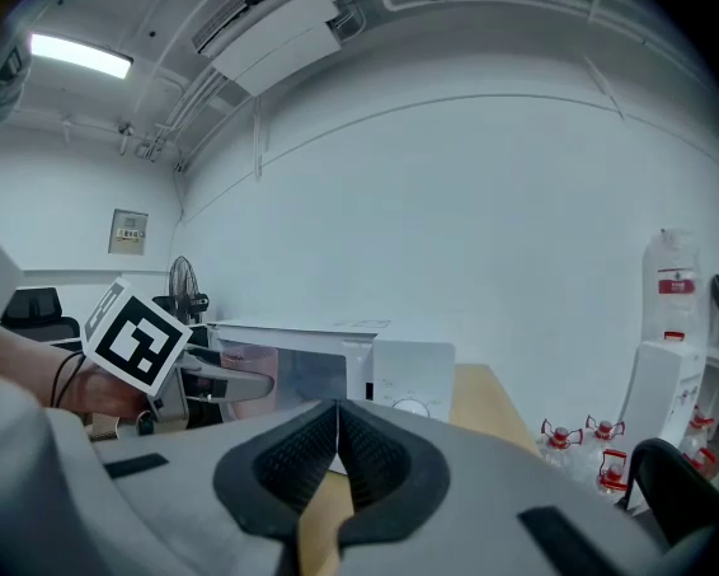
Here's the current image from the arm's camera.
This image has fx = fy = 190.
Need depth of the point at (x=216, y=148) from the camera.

1.586 m

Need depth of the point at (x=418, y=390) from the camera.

0.170 m

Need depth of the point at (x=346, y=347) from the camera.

0.226 m

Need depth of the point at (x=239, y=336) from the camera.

0.291 m

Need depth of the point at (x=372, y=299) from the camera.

0.935 m

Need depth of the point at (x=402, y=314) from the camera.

0.881 m

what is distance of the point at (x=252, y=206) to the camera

1.282 m

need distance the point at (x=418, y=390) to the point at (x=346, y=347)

0.097 m

